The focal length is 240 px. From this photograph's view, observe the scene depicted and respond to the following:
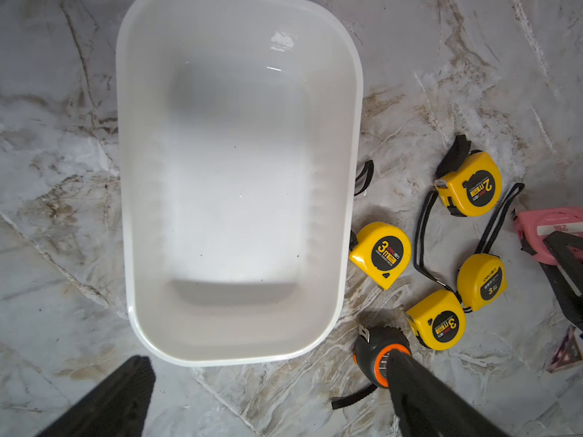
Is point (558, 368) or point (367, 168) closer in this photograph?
point (367, 168)

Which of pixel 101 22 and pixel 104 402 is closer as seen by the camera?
pixel 104 402

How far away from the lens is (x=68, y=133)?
0.191 metres

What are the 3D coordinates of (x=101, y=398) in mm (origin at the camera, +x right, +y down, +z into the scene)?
(-54, 48, 63)

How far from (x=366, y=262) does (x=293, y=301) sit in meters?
0.082

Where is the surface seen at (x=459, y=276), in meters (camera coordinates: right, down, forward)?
(0.194, 0.065, 0.304)

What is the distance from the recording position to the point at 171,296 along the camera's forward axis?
0.221 m

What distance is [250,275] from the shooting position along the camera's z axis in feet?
0.800

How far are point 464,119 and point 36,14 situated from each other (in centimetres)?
40.2

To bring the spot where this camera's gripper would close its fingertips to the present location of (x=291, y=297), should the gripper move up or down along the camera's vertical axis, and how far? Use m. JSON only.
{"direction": "down", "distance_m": 0.023}

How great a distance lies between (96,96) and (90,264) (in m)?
0.136

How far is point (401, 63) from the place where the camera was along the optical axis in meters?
0.263

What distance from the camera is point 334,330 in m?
0.282

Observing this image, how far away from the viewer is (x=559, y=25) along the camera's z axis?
30.6 cm

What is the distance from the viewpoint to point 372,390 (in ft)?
0.985

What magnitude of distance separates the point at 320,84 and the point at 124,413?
0.240m

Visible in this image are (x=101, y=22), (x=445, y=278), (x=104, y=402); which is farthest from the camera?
(x=445, y=278)

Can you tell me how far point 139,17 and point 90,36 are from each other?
3.41 inches

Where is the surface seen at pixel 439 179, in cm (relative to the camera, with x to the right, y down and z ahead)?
(15.7, -3.8, 28.0)

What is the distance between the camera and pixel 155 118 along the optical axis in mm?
200

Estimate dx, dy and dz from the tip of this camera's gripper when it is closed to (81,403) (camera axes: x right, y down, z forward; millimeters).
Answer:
(-50, -6, -32)

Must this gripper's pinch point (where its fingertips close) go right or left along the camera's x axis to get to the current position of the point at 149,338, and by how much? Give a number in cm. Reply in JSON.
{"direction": "left", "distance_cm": 9.5}

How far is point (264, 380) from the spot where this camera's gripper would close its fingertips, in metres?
0.210

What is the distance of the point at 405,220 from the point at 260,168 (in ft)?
0.565

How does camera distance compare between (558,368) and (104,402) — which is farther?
(558,368)

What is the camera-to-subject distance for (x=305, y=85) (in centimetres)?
23.6

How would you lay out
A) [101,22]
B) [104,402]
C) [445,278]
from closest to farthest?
[104,402], [101,22], [445,278]
